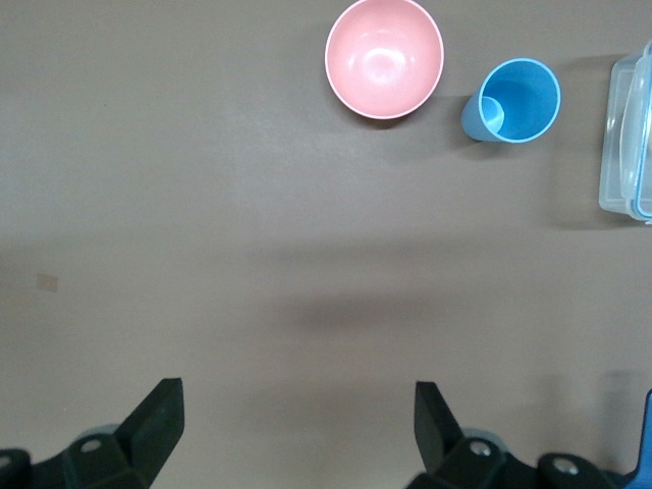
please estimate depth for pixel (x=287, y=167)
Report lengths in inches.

20.5 in

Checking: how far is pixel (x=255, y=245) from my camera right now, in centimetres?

53.7 cm

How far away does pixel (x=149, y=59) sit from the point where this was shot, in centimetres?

50.4 cm

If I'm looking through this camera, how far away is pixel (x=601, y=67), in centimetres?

49.0 cm

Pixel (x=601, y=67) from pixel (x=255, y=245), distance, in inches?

19.6 in

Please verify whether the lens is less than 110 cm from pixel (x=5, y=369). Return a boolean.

true

